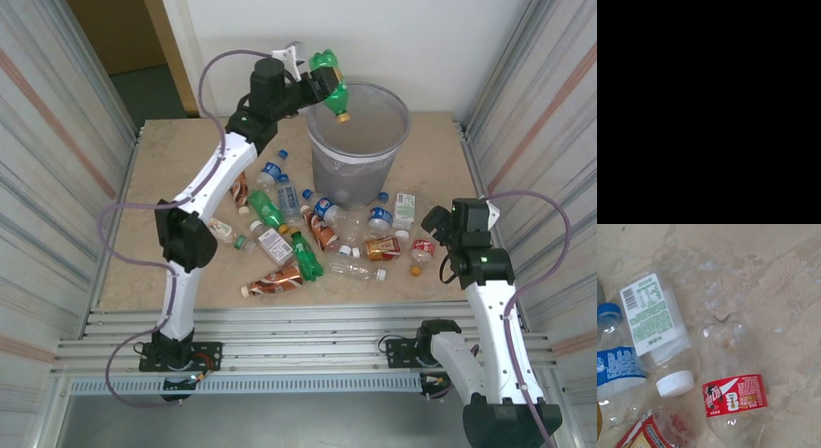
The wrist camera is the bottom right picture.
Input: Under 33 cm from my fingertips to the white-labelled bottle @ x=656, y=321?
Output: Yes
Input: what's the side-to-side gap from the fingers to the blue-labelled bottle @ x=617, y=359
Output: 12.7 cm left
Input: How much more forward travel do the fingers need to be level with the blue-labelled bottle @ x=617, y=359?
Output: Approx. 17.0 cm
